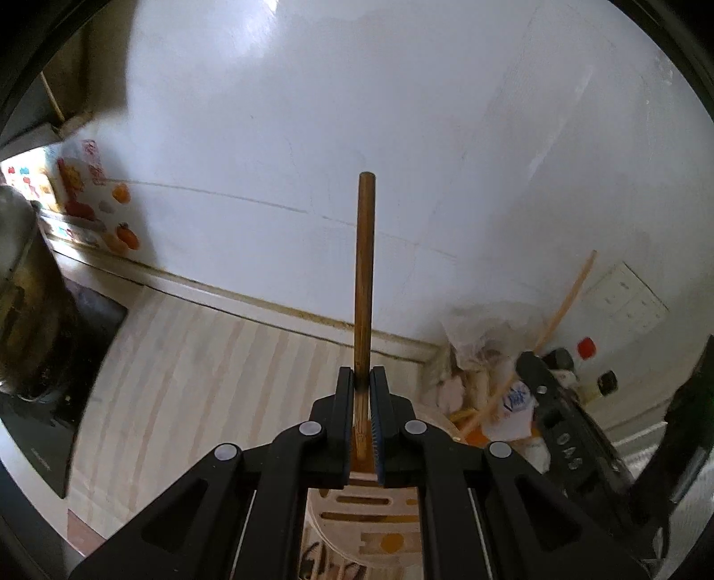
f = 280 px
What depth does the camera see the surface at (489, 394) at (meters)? Approximately 0.326 meters.
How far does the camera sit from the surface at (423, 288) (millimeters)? Approximately 343 millimeters.
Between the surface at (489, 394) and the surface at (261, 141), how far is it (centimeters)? Approximately 40.4 centimeters.
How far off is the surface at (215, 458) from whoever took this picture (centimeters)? Approximately 6.0 centimeters.
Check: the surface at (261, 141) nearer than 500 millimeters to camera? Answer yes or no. Yes.
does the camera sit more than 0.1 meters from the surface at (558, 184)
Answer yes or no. Yes.
